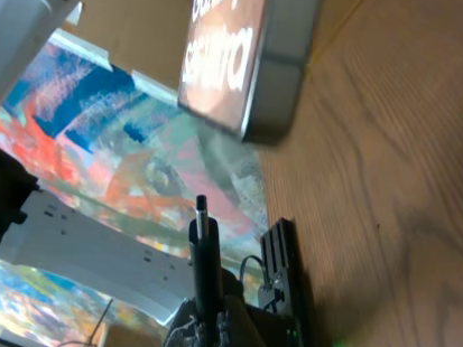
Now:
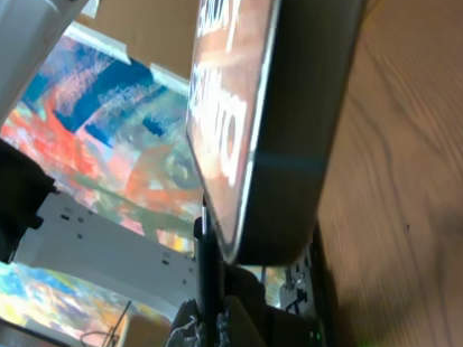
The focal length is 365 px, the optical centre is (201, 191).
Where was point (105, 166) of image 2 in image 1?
[86, 172]
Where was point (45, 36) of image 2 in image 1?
[37, 34]
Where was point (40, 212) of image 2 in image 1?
[24, 208]
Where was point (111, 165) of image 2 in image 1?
[91, 171]
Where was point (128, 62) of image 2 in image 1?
[110, 68]
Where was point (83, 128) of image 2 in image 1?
[63, 133]
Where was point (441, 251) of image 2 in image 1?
[408, 249]
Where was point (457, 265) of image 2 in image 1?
[423, 262]
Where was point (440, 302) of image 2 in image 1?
[407, 297]
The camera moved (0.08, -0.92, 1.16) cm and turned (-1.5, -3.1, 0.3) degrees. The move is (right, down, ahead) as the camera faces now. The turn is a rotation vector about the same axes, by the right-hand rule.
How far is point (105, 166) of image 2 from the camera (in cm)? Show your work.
Same point in image 1: (86, 172)
Lens distortion: small
With the camera's turn undone = (86, 172) rotated by (1.5, 3.1, -0.3) degrees = (107, 163)
Shift in y = 163 - 166 = -3 px, too small to triangulate
Depth by eye ≈ 103.2 cm
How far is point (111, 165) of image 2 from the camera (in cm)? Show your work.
Same point in image 1: (91, 171)
Lens distortion: small
With the camera's turn undone = (91, 171) rotated by (1.5, 3.1, -0.3) degrees = (112, 162)
Shift in y = 162 - 165 = -3 px, too small to triangulate
Depth by eye ≈ 102.7 cm
